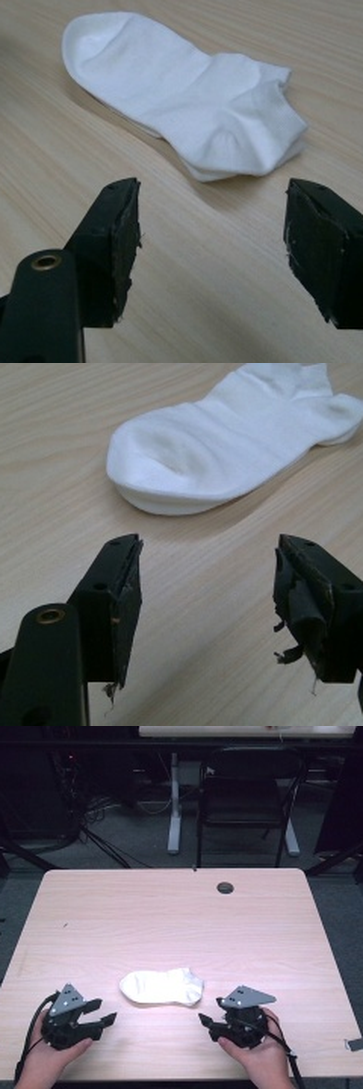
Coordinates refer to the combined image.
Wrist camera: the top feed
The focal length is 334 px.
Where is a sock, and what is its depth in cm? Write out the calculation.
Position in the image: (189, 94)
Edges: (64, 59), (301, 145)
Span in the image = sqrt((301 - 64)**2 + (145 - 59)**2) = 252 px
Actual span ~ 16.6 cm
Distance = focal length * actual span / span in the image = 334 * 16.6 / 252 = 22.0 cm
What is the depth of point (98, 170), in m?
0.192
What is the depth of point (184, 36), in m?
0.261
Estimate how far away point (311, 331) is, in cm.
13.7
